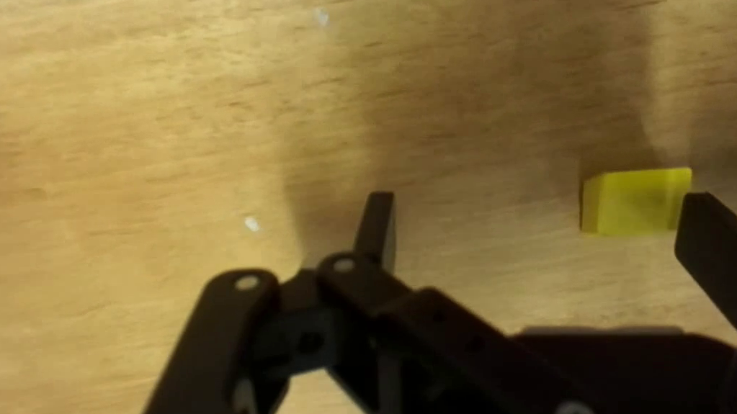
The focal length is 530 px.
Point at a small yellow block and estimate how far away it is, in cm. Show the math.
Location: (632, 199)
Edge pixels: (582, 206), (681, 200)
Apparent size = sqrt((681 - 582)^2 + (206 - 200)^2) = 99 px
Real size ≈ 2.9 cm
Depth = focal length * real size / apparent size = 530 * 2.9 / 99 = 15.5 cm
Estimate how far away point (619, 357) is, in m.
0.089
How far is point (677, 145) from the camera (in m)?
0.173
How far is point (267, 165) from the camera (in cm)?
16.9
